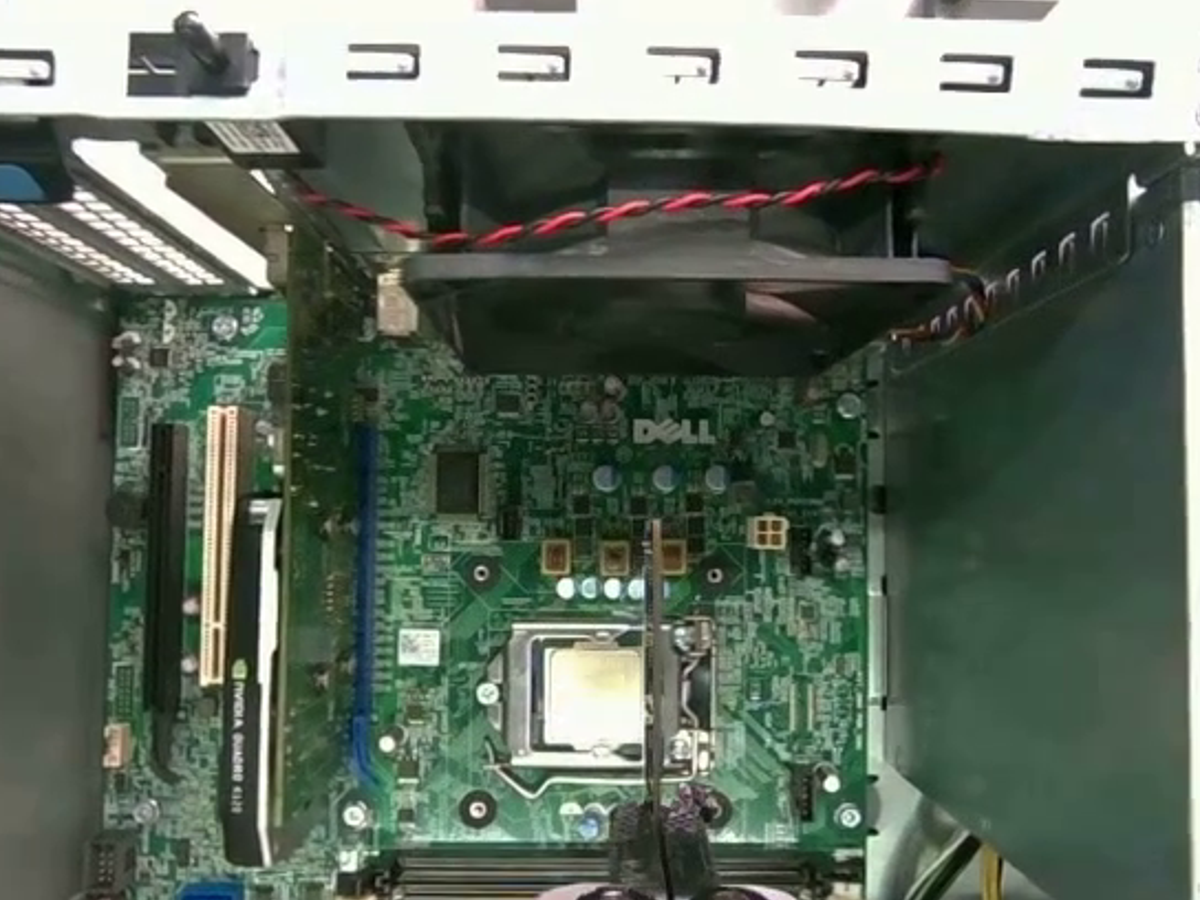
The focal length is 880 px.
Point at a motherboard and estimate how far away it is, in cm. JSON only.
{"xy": [387, 647], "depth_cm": 28.0}
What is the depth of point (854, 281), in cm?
14.3
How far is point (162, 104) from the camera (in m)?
0.13
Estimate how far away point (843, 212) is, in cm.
14.4
